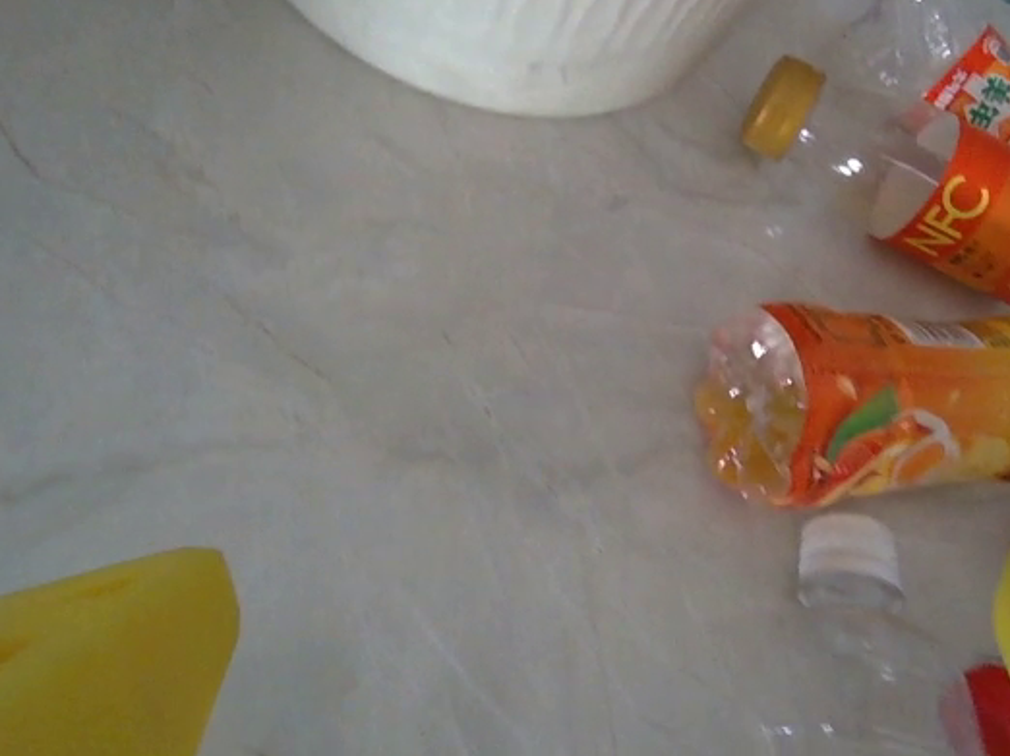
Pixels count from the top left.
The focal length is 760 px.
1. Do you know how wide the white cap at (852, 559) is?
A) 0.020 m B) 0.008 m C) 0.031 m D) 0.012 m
C
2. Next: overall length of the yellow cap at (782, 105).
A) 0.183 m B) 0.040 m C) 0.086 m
B
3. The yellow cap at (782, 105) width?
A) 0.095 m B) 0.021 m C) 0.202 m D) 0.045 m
B
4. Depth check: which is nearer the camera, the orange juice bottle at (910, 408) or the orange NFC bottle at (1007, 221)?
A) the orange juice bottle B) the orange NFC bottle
A
